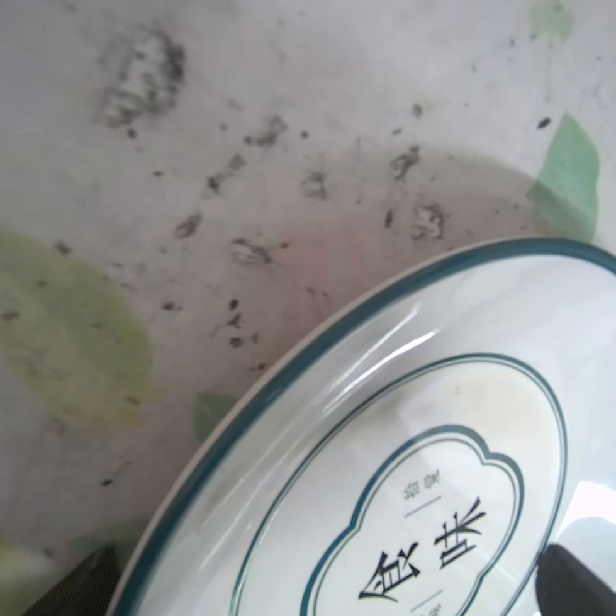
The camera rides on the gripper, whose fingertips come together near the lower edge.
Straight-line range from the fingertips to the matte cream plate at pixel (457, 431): 6 cm.
